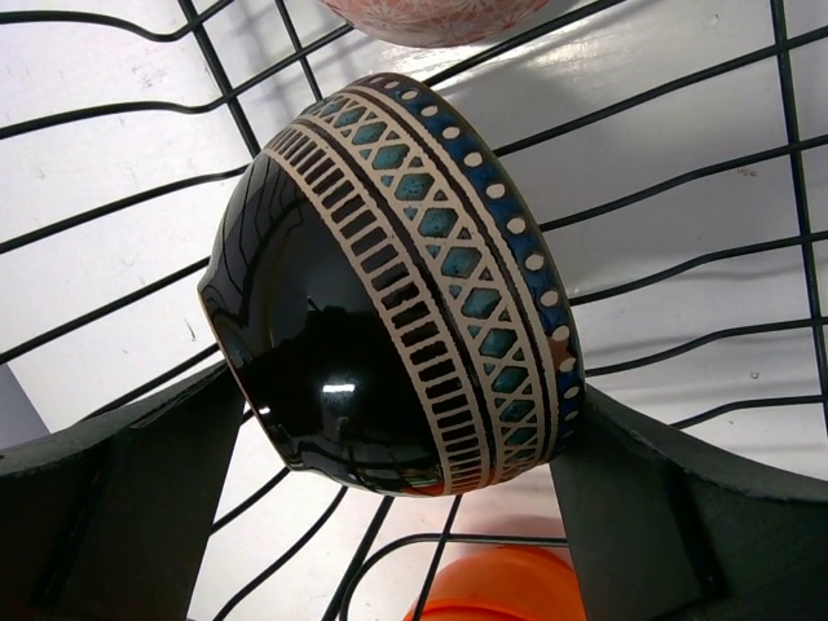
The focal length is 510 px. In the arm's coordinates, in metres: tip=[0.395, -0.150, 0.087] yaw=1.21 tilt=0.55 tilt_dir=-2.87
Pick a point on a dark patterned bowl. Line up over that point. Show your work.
Dark patterned bowl: pixel (383, 298)
Going straight down, the gripper lands at: (392, 373)
Offset right in the image ≈ 0.017 m
Offset up in the image ≈ 0.045 m
Image right, in the arm's axes = (cos(yaw), sin(yaw)) = (cos(1.21), sin(1.21)) = (0.353, 0.936)
Image up, in the arm's axes = (-sin(yaw), cos(yaw)) = (-0.936, 0.353)
Move = offset right * image right + offset up * image up = 0.017 * (0.353, 0.936) + 0.045 * (-0.936, 0.353) = (-0.036, 0.032) m
Target = tip + move = (0.395, -0.150) + (-0.036, 0.032) = (0.359, -0.118) m
Distance to move = sqrt((-0.036)^2 + 0.032^2) = 0.048 m
Lined up already (within 0.02 m)? 0.048 >= 0.02, so no
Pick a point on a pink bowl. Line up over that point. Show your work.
Pink bowl: pixel (404, 22)
Going straight down, the gripper lands at: (392, 373)
Offset right in the image ≈ -0.005 m (measured parallel to the ground, though from here the point appears right of the landing spot)
Offset up in the image ≈ 0.092 m
Image right, in the arm's axes = (cos(yaw), sin(yaw)) = (cos(1.21), sin(1.21)) = (0.353, 0.936)
Image up, in the arm's axes = (-sin(yaw), cos(yaw)) = (-0.936, 0.353)
Move = offset right * image right + offset up * image up = -0.005 * (0.353, 0.936) + 0.092 * (-0.936, 0.353) = (-0.088, 0.028) m
Target = tip + move = (0.395, -0.150) + (-0.088, 0.028) = (0.307, -0.122) m
Distance to move = sqrt((-0.088)^2 + 0.028^2) = 0.092 m
Lined up already (within 0.02 m)? 0.092 >= 0.02, so no
